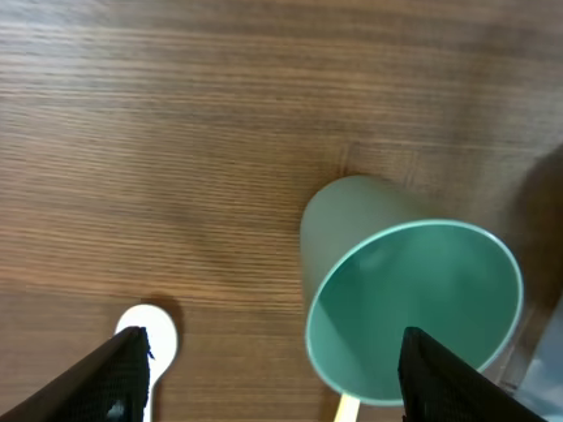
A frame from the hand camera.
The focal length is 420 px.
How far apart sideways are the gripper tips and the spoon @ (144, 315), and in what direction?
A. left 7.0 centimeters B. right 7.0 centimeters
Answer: A. left 7.0 centimeters
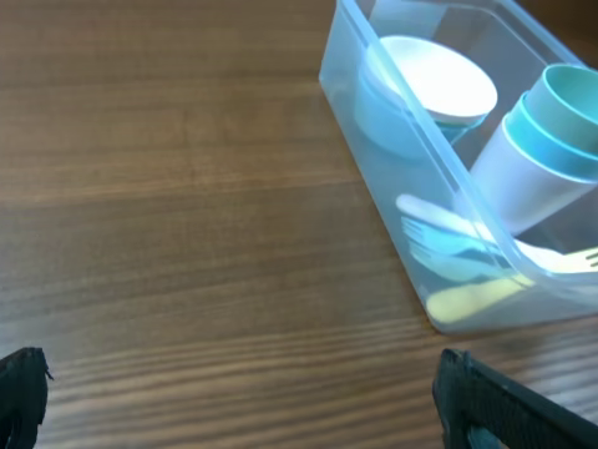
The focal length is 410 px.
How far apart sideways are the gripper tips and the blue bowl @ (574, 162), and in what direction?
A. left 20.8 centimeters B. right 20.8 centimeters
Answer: B. right 20.8 centimeters
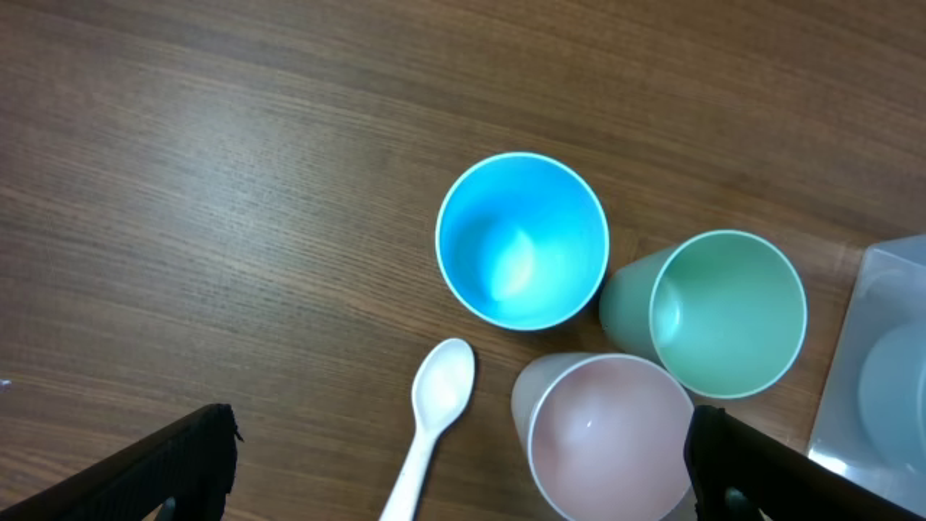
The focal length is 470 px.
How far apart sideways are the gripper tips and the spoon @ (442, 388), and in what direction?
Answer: left 1.2 centimeters
